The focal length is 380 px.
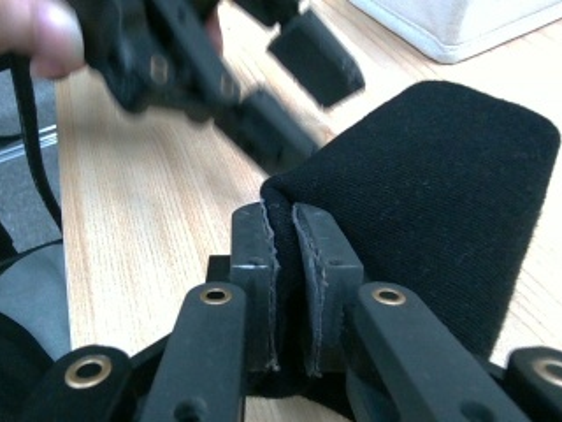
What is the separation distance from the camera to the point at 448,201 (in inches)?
3.32

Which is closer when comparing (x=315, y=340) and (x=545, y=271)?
(x=315, y=340)

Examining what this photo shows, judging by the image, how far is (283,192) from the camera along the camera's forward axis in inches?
3.93

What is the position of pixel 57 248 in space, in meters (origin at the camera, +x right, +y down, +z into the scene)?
(-0.174, 0.029, 0.281)

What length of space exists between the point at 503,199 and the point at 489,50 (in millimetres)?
162

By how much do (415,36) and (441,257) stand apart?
0.549ft

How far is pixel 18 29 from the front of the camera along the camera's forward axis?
0.341 ft

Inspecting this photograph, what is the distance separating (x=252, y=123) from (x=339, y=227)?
2.14 inches

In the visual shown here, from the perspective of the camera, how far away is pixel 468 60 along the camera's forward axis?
0.677 ft

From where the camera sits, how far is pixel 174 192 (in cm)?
16.8

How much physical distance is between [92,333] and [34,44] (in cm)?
9.8

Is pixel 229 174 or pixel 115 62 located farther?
pixel 229 174

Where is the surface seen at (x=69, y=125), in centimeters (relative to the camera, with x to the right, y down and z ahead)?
(-11.8, -4.8, 20.2)

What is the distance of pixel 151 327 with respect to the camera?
13.2cm

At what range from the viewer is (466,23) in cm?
19.0

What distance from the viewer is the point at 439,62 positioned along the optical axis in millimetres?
207

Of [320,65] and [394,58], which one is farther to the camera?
[394,58]

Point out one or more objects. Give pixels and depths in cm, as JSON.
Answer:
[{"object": "black cloth", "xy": [436, 192], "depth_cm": 8.5}]
